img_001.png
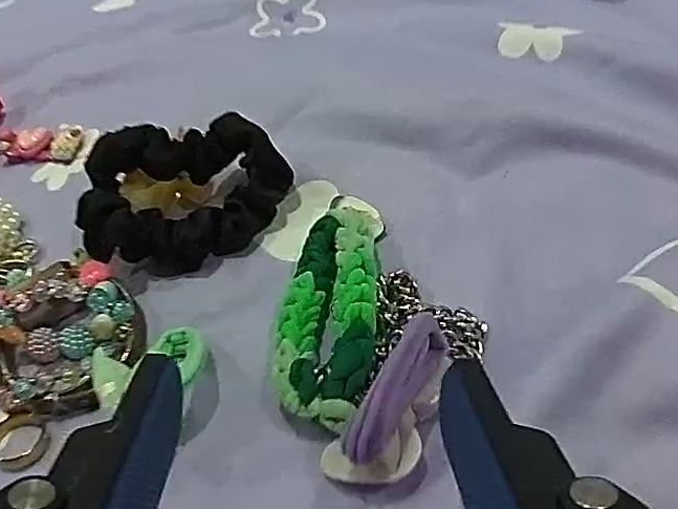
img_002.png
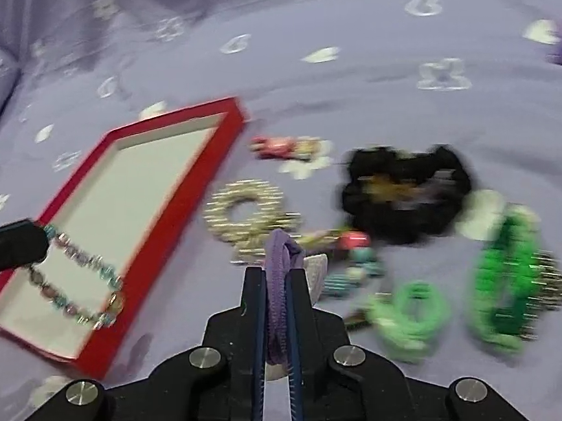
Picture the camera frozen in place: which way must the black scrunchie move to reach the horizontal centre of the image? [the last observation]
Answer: left
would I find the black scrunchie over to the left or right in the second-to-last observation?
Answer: left
